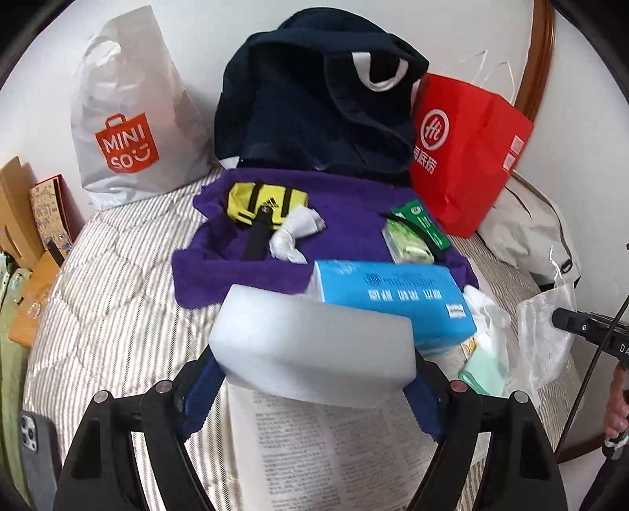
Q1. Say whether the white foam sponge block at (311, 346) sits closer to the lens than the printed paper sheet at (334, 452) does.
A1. yes

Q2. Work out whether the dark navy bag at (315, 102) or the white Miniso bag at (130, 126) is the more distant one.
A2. the dark navy bag

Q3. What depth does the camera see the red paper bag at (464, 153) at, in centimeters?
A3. 29.1 cm

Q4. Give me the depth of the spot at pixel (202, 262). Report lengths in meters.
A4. 0.213 m

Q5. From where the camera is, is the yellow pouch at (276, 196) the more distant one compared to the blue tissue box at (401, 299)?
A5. yes

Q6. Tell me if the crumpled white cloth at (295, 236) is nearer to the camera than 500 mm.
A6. yes

